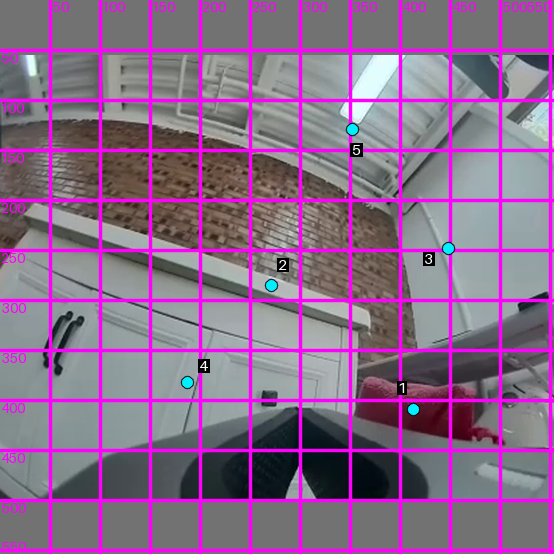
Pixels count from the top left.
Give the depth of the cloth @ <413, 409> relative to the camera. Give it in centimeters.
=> Maybe 8.3 centimetres.
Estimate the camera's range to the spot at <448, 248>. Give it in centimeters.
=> Roughly 122.6 centimetres from the viewpoint.
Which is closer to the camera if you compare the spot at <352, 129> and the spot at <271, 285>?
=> The spot at <271, 285> is in front.
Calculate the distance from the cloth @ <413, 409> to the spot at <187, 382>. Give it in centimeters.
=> Just about 36.5 centimetres.
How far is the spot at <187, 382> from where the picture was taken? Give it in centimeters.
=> Roughly 32.7 centimetres.
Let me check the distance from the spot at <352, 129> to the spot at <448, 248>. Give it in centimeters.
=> Straight line: 150.2 centimetres.
